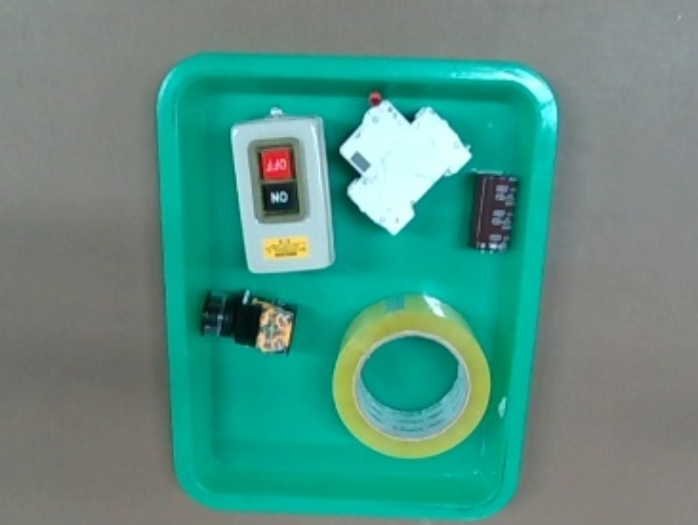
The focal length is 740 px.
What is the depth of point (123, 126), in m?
0.51
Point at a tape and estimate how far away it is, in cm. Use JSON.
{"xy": [412, 375], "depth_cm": 56.8}
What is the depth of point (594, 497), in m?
0.60
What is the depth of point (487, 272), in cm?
53.9
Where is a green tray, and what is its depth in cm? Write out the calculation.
Pixel: (191, 289)
Opposite edges: (341, 515), (359, 59)
Apparent size = √((359 - 341)² + (515 - 59)²) = 456 px
Actual size ≈ 33.2 cm
Distance from the camera = focal length · actual size / apparent size = 740 · 33.2 / 456 = 53.9 cm
